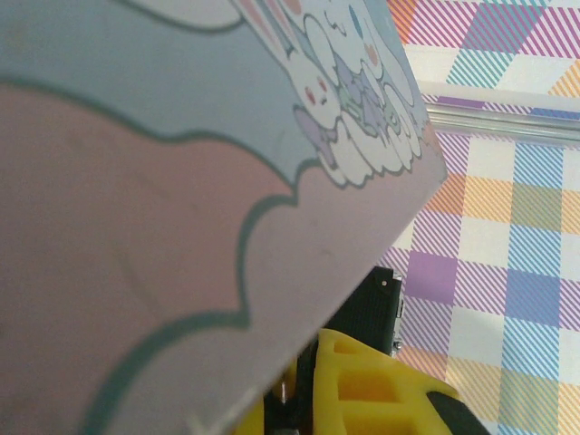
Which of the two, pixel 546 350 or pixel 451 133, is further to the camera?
pixel 451 133

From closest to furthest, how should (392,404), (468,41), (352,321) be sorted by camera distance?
1. (392,404)
2. (352,321)
3. (468,41)

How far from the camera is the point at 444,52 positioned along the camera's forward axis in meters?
0.611

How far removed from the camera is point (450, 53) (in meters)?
0.608

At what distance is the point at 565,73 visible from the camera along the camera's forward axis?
60.1 centimetres

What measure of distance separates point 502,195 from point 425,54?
31.7cm

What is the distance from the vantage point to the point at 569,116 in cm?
69.6

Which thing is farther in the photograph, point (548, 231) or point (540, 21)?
point (548, 231)

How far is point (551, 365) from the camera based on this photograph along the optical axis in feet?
2.000

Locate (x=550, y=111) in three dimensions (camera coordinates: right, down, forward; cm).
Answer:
(52.3, -21.2, 69.3)

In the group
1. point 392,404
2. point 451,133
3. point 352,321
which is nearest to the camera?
point 392,404

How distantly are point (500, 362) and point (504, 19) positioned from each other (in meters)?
0.562

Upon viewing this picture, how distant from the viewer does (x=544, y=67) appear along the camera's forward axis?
59.7 centimetres

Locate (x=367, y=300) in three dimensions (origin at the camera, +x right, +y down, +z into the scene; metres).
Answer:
(0.114, 0.113, 0.493)

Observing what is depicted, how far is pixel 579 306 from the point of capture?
63.1 cm

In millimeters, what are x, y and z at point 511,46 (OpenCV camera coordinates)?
(368, -279, 570)

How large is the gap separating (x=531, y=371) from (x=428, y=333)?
17.9 centimetres

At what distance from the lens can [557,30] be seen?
1.727ft

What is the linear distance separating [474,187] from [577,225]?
7.70 inches

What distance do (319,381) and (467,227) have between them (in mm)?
721

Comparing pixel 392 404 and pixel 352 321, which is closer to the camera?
pixel 392 404

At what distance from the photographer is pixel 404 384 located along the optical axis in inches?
2.49

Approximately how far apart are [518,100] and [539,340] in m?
0.450
